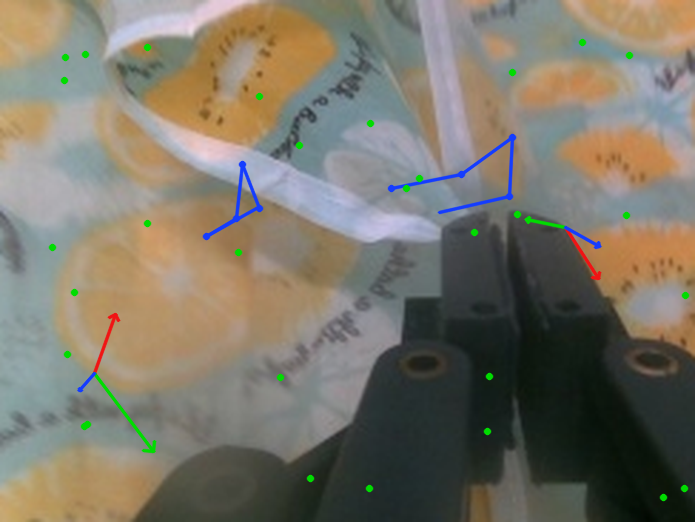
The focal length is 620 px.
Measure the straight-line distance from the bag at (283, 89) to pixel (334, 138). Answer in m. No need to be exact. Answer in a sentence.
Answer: Between the bag at (283, 89) and pixel (334, 138), the distance is 0.02 m.
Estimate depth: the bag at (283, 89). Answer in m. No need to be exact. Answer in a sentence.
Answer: In this image, the depth of the bag at (283, 89) is roughly 0.15 m.
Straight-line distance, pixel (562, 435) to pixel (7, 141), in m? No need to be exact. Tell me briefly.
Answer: Straight-line distance, pixel (562, 435) to pixel (7, 141): 0.17 m.
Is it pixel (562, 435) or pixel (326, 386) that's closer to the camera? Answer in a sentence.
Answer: Between pixel (562, 435) and pixel (326, 386), the lens is nearest to pixel (562, 435).
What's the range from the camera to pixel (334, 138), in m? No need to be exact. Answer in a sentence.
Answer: Pixel (334, 138) appears at a camera distance of 0.14 m.
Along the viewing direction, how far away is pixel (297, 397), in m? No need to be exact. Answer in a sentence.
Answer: In this image, the depth of pixel (297, 397) is roughly 0.12 m.
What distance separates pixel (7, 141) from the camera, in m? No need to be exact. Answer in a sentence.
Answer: Pixel (7, 141) has a depth from the camera of 0.19 m.
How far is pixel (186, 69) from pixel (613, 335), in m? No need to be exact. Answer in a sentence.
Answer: The Euclidean distance from pixel (186, 69) to pixel (613, 335) measures 0.13 m.
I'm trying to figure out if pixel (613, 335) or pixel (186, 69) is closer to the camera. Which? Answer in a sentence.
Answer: Looking at pixel (613, 335) and pixel (186, 69), the camera sits closer to pixel (613, 335).
